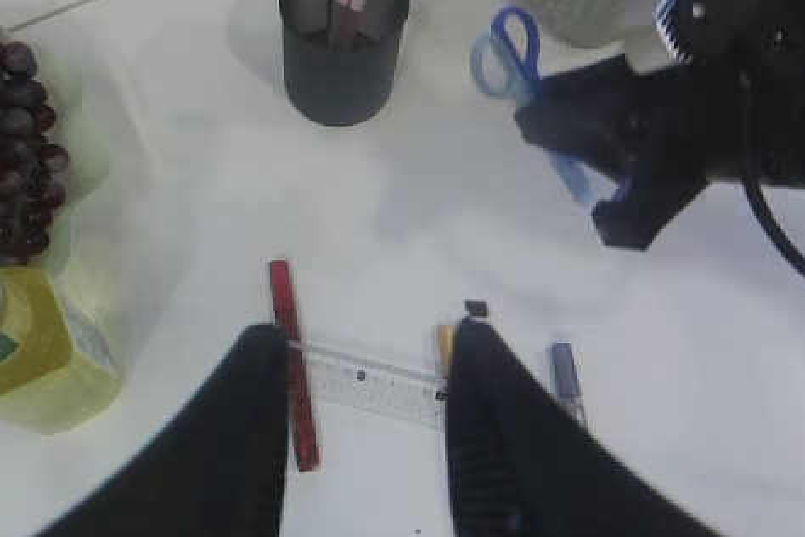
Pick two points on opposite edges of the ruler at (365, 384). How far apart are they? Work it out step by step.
Physical span ~ 3.0 cm
Edge pixels: (360, 408), (372, 360)
Apparent span = sqrt((372 - 360)**2 + (408 - 360)**2) = 49 px
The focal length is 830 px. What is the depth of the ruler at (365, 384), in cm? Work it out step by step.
Distance = focal length * physical span / apparent span = 830 * 3.0 / 49 = 50.8 cm
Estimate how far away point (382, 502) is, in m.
0.500
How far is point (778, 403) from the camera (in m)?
0.537
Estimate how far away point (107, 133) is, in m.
0.589
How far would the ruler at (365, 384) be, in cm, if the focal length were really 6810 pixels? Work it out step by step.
Distance = focal length * physical span / apparent span = 6810 * 3.0 / 49 = 416.9 cm
